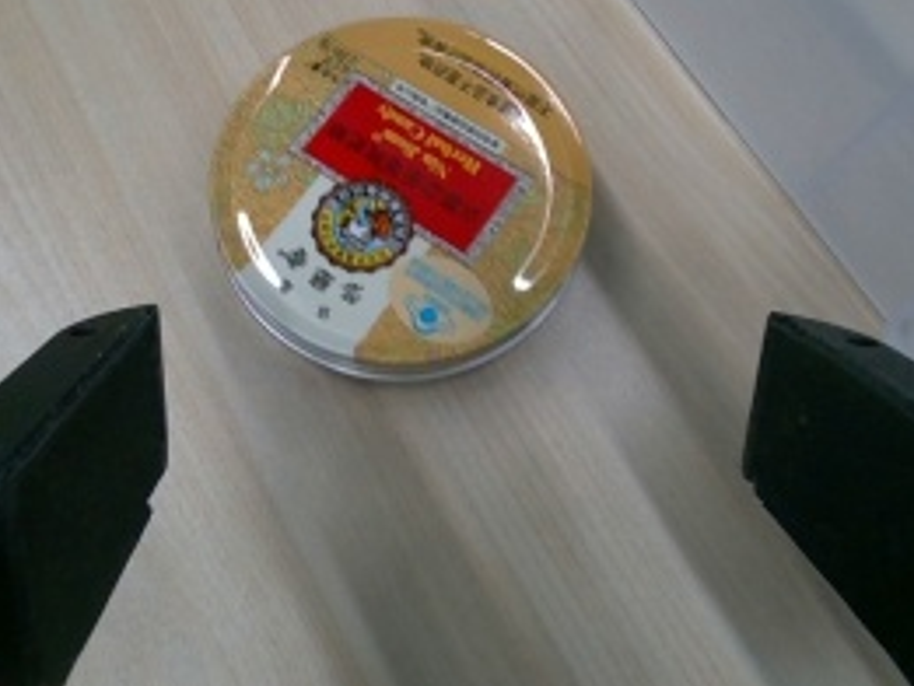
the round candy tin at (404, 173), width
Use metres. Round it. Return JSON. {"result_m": 0.07}
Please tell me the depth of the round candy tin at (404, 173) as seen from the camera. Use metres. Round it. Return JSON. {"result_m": 0.14}
